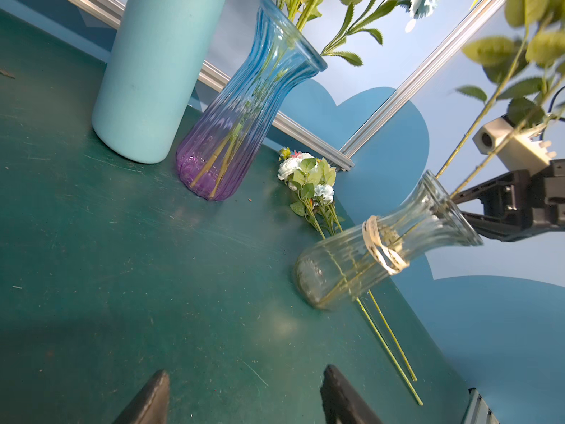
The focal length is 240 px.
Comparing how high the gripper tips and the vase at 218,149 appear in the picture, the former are lower.
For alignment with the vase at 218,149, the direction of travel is left.
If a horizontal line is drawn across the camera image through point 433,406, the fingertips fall above it.
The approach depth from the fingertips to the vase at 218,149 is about 25.8 centimetres.
